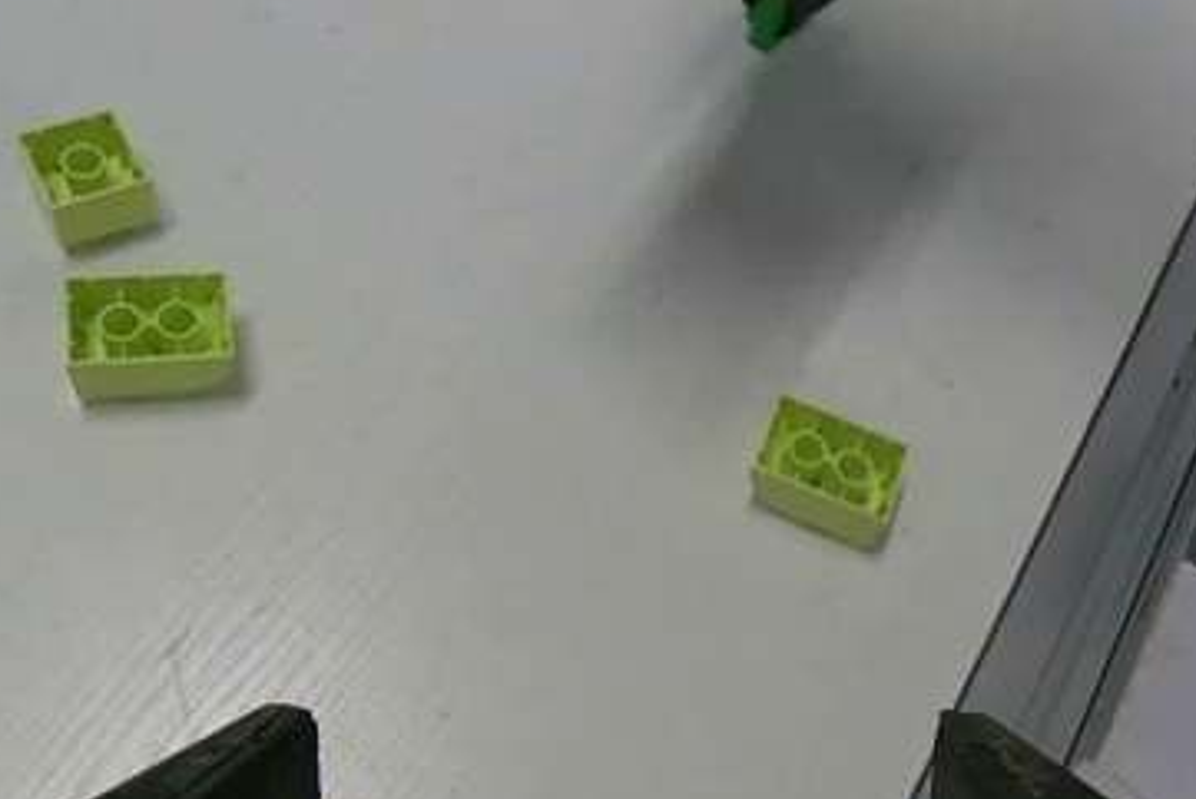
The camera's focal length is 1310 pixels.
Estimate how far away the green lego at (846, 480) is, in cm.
43.4
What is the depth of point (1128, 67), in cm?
56.3
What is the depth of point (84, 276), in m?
0.413
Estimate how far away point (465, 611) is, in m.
0.397
